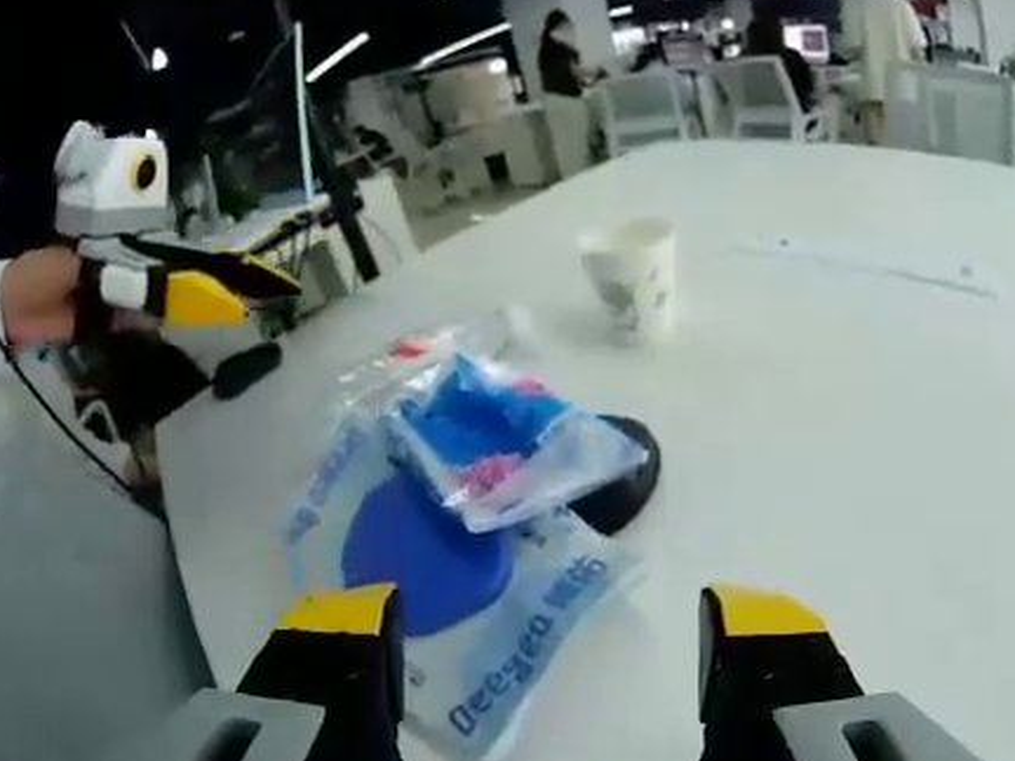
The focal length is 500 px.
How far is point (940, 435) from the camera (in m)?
0.213
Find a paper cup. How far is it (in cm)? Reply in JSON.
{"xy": [630, 259], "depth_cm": 33.3}
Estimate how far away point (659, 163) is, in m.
0.902
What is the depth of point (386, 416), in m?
0.297
